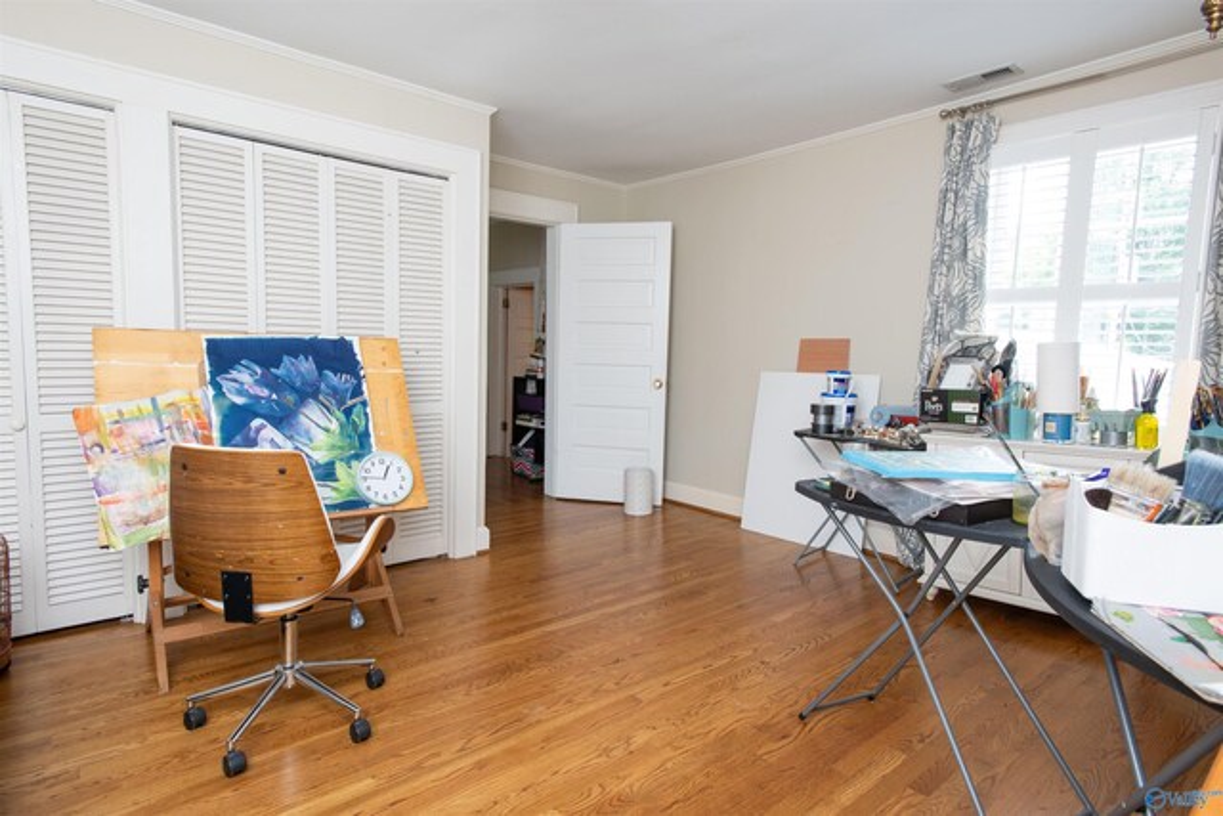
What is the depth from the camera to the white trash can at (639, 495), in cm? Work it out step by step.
Edge pixels: (639, 466), (639, 517)
Physical span across the view ~ 39.2 cm
Span in pixels = 517 - 466 = 51 px
Focal length ~ 660 px
Distance from the camera = focal length * physical span / span in pixels = 660 * 39.2 / 51 = 507.3 cm
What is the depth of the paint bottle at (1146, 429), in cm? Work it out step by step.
Edge pixels: (1148, 400), (1148, 451)
Physical span across the view ~ 21.7 cm
Span in pixels = 451 - 400 = 51 px
Distance from the camera = focal length * physical span / span in pixels = 660 * 21.7 / 51 = 280.8 cm
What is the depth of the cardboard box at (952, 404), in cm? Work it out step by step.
Edge pixels: (918, 406), (984, 408)
Physical span across the view ~ 33.3 cm
Span in pixels = sqrt((984 - 918)**2 + (408 - 406)**2) = 66 px
Distance from the camera = focal length * physical span / span in pixels = 660 * 33.3 / 66 = 333.0 cm
